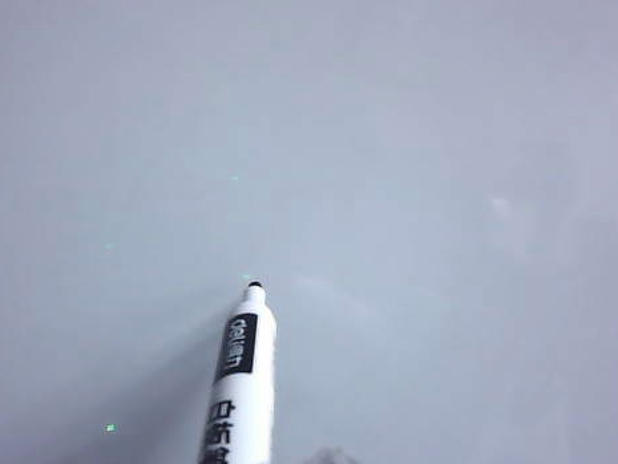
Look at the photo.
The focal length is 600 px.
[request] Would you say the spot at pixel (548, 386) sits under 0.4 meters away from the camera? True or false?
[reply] True.
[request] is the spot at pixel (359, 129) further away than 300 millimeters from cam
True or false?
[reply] False.
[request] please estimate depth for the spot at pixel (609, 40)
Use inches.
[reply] Approximately 7.4 inches.
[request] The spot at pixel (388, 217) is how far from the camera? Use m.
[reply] Approximately 0.199 meters.
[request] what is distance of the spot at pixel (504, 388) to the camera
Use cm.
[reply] Approximately 19.2 centimeters.
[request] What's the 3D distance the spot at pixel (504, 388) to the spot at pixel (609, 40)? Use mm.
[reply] Approximately 110 millimeters.
